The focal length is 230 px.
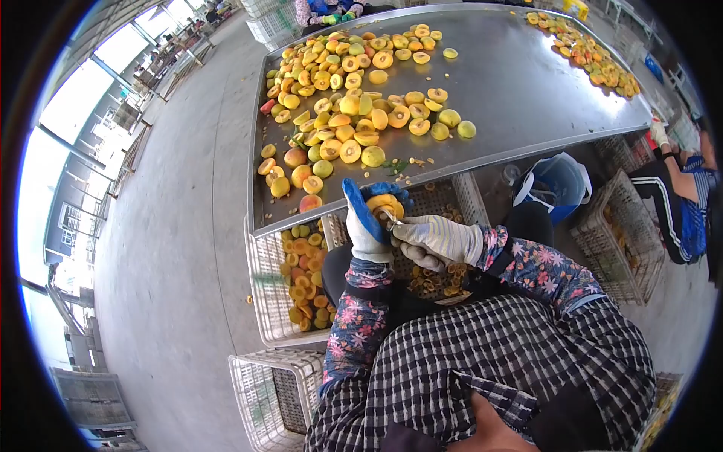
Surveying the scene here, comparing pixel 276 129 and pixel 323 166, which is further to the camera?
pixel 276 129

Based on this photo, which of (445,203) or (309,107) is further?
(445,203)

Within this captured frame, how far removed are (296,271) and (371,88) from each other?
0.842m

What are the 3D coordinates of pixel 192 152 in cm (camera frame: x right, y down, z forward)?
(-189.0, -82.9, 180.7)

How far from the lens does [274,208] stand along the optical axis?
684mm

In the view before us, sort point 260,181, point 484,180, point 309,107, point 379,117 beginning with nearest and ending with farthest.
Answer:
point 379,117, point 260,181, point 309,107, point 484,180

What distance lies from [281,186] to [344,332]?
47.3 centimetres

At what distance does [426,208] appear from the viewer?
3.279ft

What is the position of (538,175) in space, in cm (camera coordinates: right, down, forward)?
(74.8, -24.6, 82.2)

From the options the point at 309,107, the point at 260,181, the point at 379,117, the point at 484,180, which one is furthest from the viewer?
the point at 484,180

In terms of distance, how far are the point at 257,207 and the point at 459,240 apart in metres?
0.593

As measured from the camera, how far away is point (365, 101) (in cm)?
60.3

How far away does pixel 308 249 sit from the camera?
1.024 metres

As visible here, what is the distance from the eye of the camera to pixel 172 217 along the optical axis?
5.236ft

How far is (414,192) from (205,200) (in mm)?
1539

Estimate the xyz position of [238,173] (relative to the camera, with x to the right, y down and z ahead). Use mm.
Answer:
(-903, -389, 1363)

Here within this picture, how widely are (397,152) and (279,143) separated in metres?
0.446

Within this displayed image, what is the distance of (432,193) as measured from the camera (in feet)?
3.309

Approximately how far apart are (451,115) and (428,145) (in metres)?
0.122

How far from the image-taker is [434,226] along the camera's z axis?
32.8 cm

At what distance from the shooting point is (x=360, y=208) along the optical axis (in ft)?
1.167

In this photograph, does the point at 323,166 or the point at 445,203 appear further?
the point at 445,203

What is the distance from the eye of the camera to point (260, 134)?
0.788 metres
